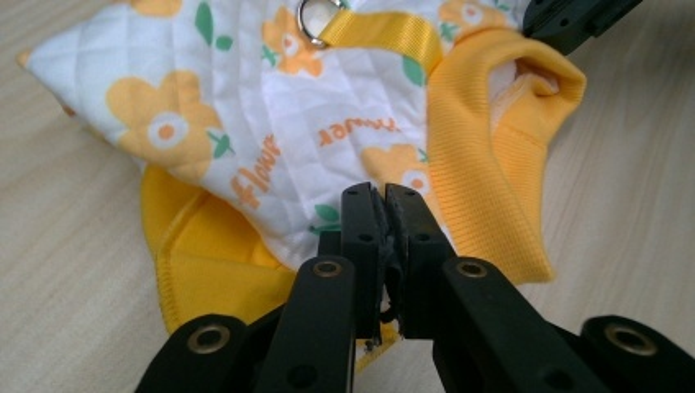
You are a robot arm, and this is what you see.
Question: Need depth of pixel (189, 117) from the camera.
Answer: Around 8.6 centimeters.

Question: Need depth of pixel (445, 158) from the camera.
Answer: Around 10.3 centimeters.

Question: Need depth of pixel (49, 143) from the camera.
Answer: Around 13.0 centimeters.

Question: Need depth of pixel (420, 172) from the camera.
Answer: Around 9.9 centimeters.

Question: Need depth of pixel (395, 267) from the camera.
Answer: Around 8.0 centimeters.

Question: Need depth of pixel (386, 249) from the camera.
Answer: Around 8.2 centimeters.

